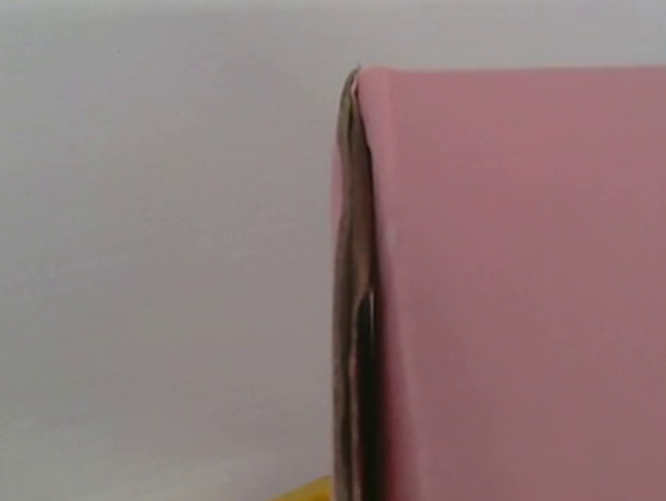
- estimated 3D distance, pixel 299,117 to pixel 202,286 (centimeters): 6.7
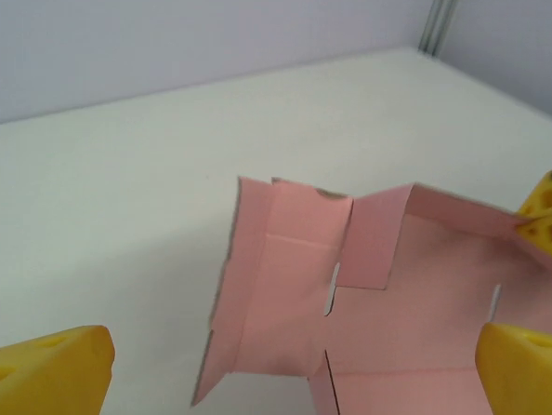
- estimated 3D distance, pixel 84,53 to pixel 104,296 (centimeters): 36.0
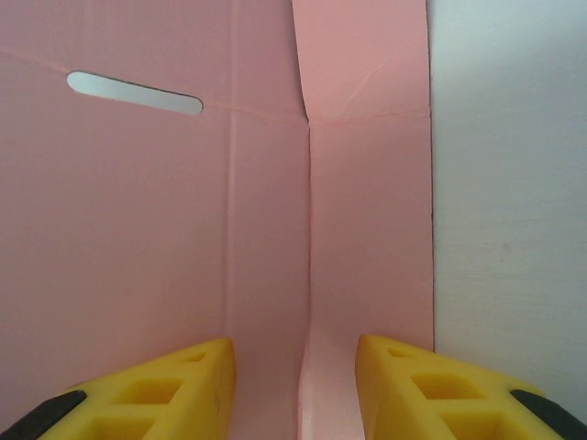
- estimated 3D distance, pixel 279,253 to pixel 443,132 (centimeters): 5.4
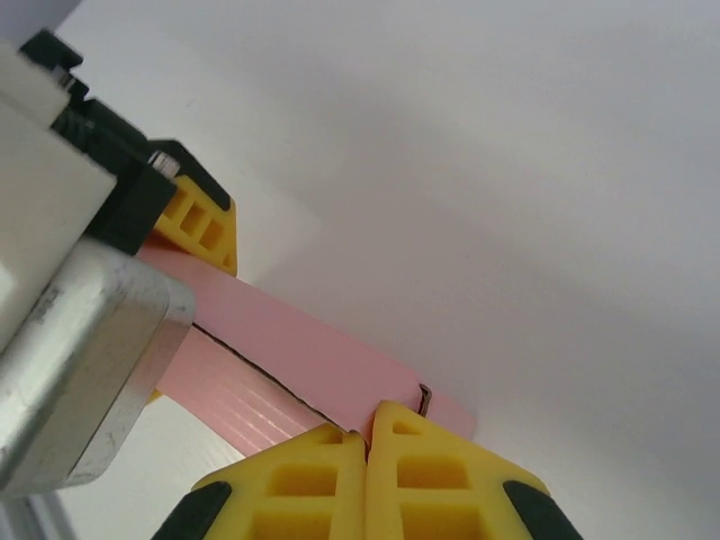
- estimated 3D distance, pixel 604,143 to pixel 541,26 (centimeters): 9.4
